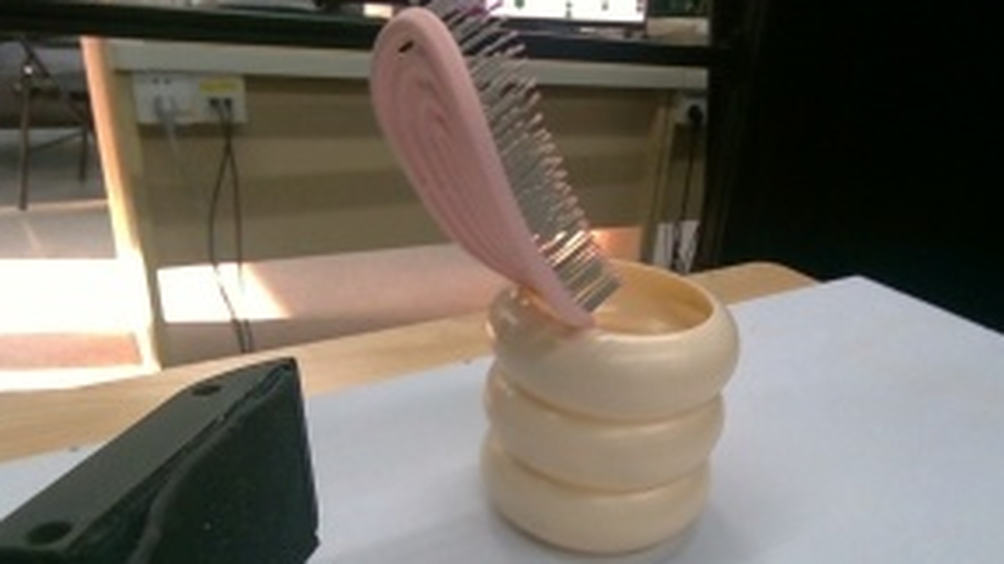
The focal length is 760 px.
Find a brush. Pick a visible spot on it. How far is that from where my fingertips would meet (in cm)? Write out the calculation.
Where the fingertips would meet: at (674, 414), depth ~ 11.2 cm
Brush: at (467, 138), depth ~ 21.5 cm
Forward = object depth - fingertip depth = 21.5 - 11.2 = 10.3 cm
Right of the fingertips ~ -4.9 cm
Down from the fingertips ~ -7.2 cm
Straight-line distance = sqrt(forward**2 + right**2 + down**2) = sqrt(10.3**2 + (-4.9)**2 + (-7.2)**2) = 13.5 cm
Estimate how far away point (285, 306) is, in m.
2.064
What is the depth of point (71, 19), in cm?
86.1
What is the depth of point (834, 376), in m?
0.495
